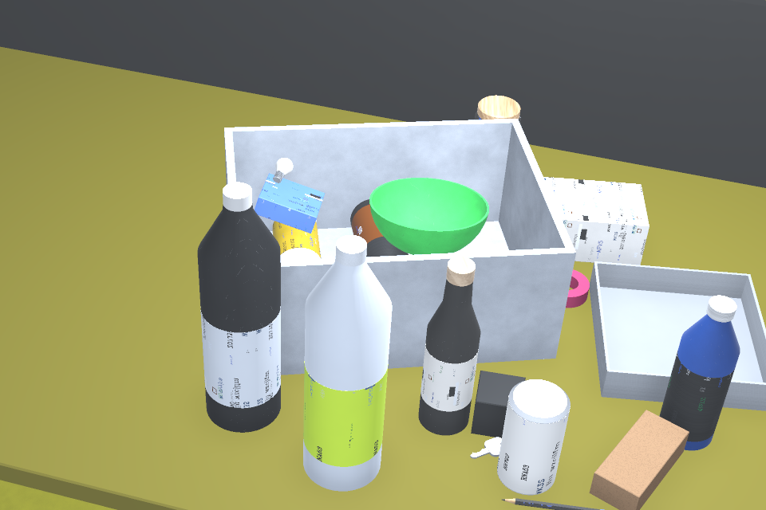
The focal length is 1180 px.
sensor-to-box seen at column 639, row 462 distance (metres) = 1.31
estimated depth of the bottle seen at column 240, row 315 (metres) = 1.25
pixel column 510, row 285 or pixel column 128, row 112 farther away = pixel column 128, row 112
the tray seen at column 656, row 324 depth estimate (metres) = 1.55
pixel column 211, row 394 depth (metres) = 1.34
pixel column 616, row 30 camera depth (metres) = 1.78
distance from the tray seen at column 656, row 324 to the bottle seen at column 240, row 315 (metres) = 0.59
